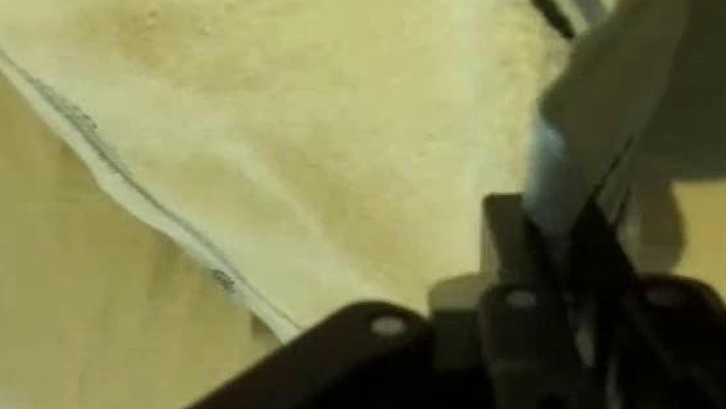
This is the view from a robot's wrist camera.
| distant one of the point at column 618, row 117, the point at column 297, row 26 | the point at column 297, row 26 |
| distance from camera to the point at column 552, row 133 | 15.0 cm |
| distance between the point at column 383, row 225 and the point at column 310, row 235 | 3.5 cm |
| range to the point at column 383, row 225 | 25.9 cm |
